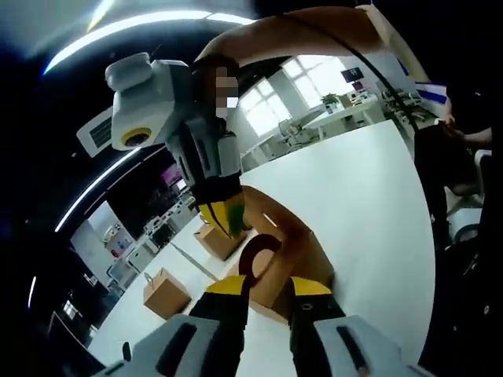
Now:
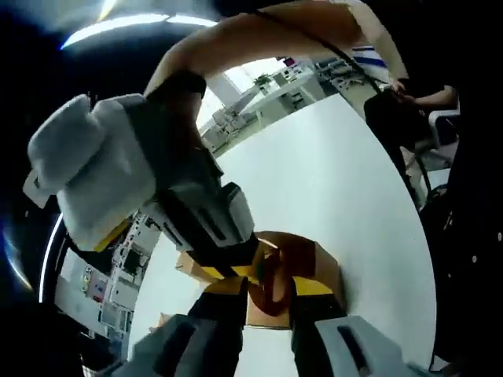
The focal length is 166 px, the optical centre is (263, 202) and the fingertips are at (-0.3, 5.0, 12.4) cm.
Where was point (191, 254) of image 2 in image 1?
[193, 188]
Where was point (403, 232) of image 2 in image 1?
[414, 263]
